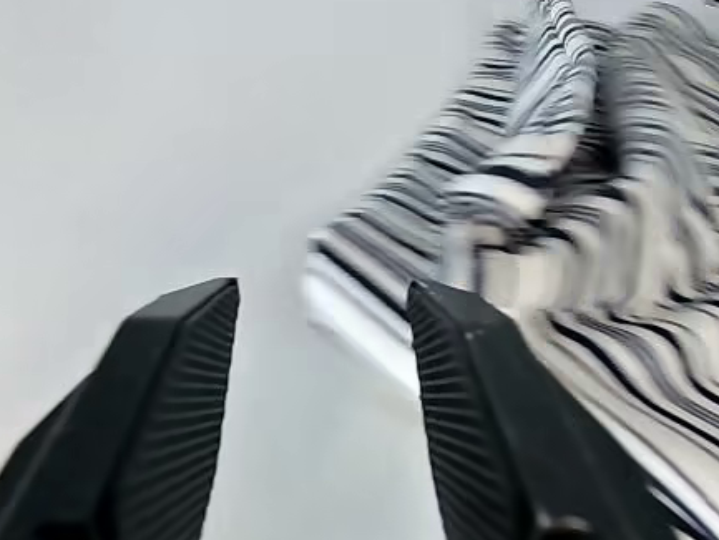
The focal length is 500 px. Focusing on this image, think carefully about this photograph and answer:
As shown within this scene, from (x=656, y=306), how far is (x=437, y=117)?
11.7cm

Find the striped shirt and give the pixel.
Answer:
(633,223)

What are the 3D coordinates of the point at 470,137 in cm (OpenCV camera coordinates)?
(4.7, -5.7, 21.7)

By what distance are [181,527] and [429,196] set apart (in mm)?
146

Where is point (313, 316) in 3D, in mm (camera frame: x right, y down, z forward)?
(-15, 15, 157)

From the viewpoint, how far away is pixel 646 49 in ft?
0.894

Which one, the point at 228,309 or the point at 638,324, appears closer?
the point at 228,309

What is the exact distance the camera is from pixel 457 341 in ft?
0.232

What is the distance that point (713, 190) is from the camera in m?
0.220

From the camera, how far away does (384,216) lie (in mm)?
181

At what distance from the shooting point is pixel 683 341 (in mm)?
172

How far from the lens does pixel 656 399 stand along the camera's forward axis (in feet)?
0.520

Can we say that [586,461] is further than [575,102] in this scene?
No

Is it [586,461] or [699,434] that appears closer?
[586,461]

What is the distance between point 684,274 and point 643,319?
0.032m

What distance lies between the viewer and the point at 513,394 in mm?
62

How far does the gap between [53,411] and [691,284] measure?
0.205 m

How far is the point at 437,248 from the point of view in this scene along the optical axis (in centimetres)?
17.1
